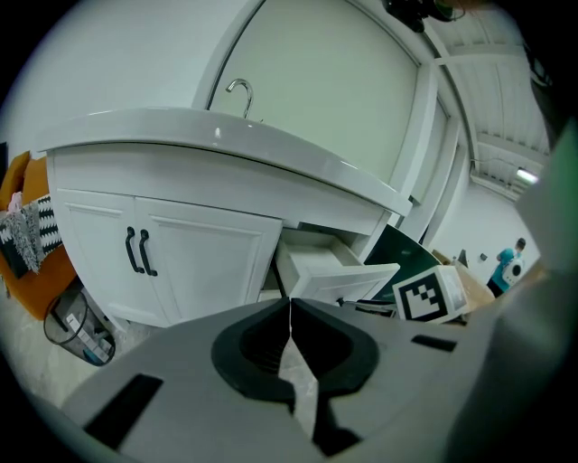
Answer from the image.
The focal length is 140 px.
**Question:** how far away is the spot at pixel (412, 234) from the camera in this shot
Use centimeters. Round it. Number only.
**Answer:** 163

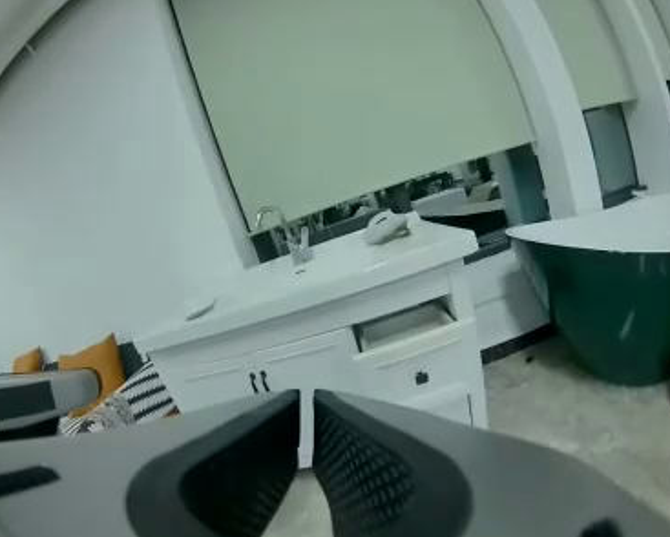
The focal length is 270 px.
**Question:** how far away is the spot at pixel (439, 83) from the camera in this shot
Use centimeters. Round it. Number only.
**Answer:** 117

